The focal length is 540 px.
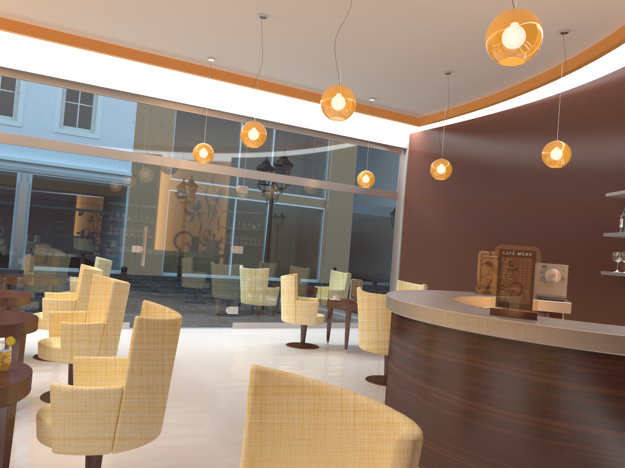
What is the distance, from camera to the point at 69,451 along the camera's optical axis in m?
2.53

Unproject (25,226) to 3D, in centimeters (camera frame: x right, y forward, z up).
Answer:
(-393, 742, 10)

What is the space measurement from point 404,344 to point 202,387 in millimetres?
2345

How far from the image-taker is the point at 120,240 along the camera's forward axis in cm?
802

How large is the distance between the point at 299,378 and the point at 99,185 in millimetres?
6982

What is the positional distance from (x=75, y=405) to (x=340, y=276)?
7565 mm

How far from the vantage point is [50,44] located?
23.8 feet

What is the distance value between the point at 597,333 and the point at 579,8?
4.04 m

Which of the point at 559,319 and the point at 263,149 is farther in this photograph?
the point at 263,149

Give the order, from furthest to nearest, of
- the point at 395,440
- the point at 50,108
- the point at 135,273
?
the point at 135,273, the point at 50,108, the point at 395,440

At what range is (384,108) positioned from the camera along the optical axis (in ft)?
31.6

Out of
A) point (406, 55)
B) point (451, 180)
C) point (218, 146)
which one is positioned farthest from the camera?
point (451, 180)

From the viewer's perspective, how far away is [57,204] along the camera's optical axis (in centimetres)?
760

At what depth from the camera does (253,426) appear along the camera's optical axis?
1.68 metres

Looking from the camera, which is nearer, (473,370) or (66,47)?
(473,370)

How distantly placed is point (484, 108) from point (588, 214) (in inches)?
106

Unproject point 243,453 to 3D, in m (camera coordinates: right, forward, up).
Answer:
(-0.21, 1.68, -0.68)

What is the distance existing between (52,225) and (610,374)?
7.12 m

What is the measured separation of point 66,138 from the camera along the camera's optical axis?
7.65 meters

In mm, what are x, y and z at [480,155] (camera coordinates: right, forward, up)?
(2746, 8839, 1281)

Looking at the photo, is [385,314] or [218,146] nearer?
[385,314]

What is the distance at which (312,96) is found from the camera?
897 cm

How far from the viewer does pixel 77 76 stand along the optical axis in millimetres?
7621
